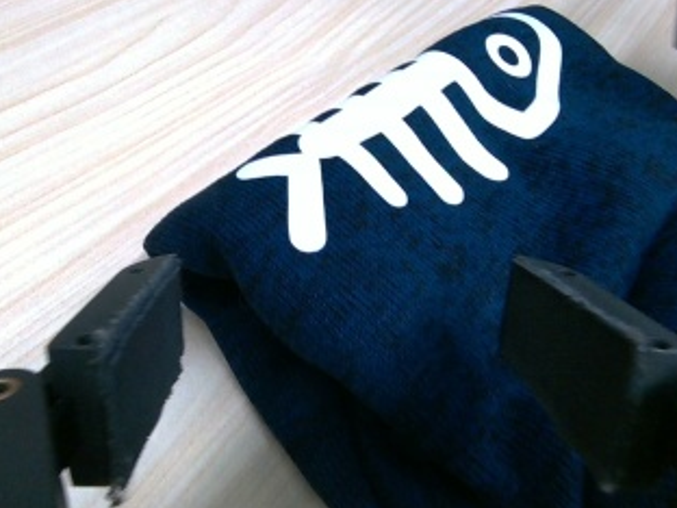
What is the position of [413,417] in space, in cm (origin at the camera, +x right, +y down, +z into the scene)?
(1.7, 3.9, 11.2)

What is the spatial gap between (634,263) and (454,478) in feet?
0.268

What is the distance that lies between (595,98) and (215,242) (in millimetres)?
160

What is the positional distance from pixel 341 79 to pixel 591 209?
0.129 metres

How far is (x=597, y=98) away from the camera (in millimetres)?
190

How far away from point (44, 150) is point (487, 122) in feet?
0.548

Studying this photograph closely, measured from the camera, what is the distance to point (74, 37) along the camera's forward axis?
0.213 meters

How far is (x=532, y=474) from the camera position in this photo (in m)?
0.103

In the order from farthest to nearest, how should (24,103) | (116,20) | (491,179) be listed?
(116,20), (24,103), (491,179)

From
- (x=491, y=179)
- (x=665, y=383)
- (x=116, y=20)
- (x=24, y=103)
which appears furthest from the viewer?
(x=116, y=20)

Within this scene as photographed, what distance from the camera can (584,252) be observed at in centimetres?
14.7

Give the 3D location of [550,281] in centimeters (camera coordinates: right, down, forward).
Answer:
(3.8, 0.5, 8.9)

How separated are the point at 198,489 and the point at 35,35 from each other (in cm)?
21.3

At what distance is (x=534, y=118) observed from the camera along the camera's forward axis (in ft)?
0.579

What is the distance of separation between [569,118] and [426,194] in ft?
0.241

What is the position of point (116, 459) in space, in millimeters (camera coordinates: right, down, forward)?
(-32, 30, 66)

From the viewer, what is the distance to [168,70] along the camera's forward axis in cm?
21.2

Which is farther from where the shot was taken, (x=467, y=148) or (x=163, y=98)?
(x=163, y=98)

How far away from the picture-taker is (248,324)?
0.475 ft

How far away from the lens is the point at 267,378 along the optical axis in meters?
0.142

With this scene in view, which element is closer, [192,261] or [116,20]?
[192,261]

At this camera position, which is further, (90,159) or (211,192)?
(90,159)

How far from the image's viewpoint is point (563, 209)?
0.523 feet
